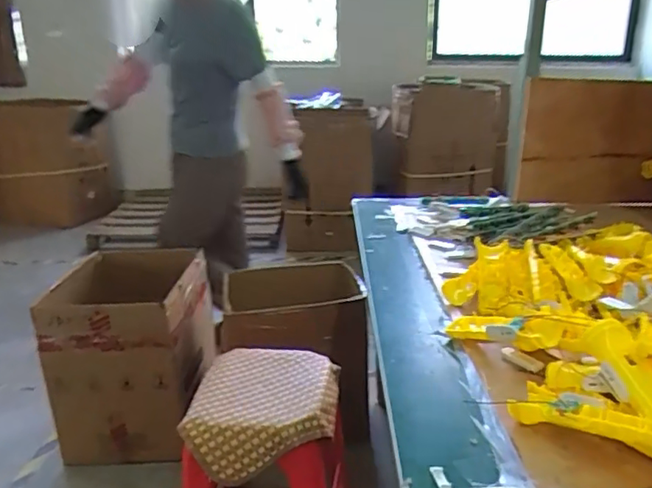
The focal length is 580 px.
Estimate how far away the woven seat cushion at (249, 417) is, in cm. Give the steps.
Edges: (177, 426), (335, 426)
True span ≈ 33.0 cm
Apparent span = 335 − 177 = 158 px
Distance = focal length × true span ÷ apparent span = 580 × 33.0 ÷ 158 = 121.1 cm
